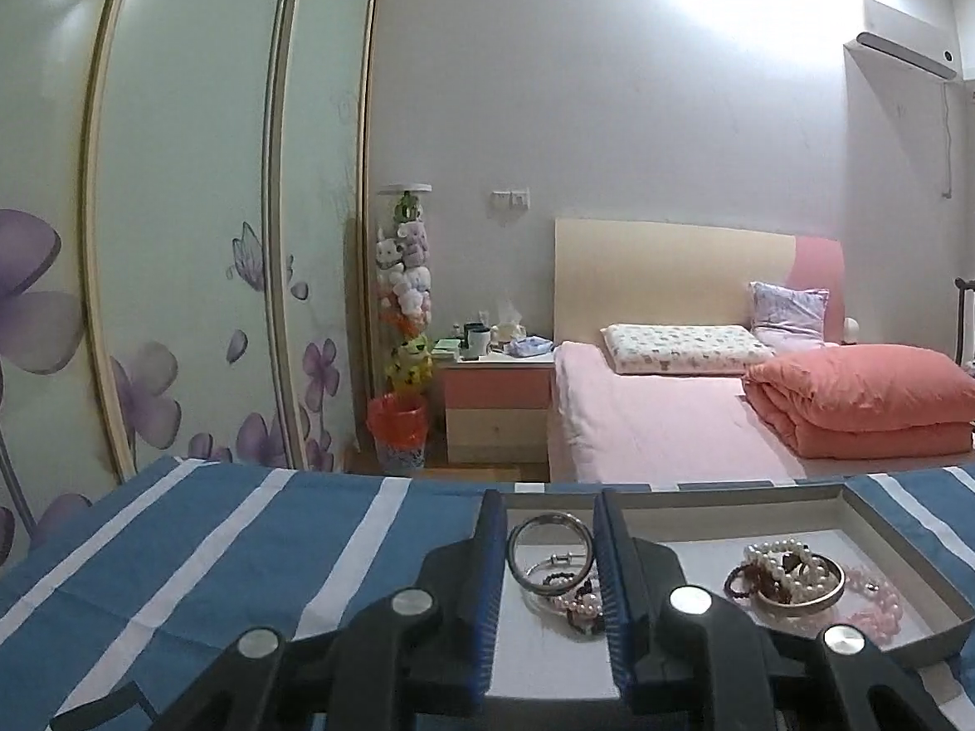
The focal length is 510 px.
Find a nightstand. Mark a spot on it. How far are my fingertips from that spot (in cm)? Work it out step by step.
Where the fingertips would meet: pixel (550, 514), depth ~ 13.1 cm
Nightstand: pixel (499, 396), depth ~ 203.0 cm
Ahead = object depth - fingertip depth = 203.0 - 13.1 = 189.9 cm
Right of the fingertips ~ -20.4 cm
Down from the fingertips ~ 2.5 cm
Total distance = sqrt(ahead**2 + right**2 + down**2) = sqrt(189.9**2 + (-20.4)**2 + 2.5**2) = 191.0 cm
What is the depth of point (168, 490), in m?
0.401
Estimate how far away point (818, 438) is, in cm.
119.2
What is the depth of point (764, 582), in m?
0.306
